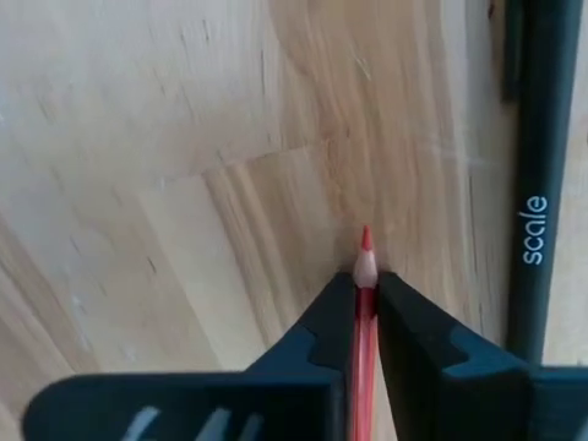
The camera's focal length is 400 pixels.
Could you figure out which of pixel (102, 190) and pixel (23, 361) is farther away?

pixel (23, 361)

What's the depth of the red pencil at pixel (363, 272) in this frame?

about 3.9 inches

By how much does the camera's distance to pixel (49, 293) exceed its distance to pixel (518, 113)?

about 1.1 inches

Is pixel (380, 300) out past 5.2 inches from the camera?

no

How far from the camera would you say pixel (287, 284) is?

about 4.1 inches

